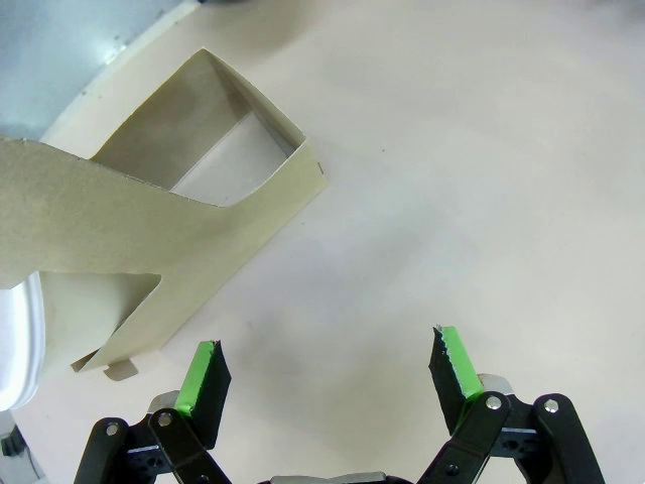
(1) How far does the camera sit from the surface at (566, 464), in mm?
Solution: 62 mm
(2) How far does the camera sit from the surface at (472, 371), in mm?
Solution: 104 mm
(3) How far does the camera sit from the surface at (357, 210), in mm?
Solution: 243 mm
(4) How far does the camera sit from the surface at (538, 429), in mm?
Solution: 77 mm
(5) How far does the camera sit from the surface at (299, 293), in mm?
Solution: 244 mm
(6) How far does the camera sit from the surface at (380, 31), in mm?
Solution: 250 mm
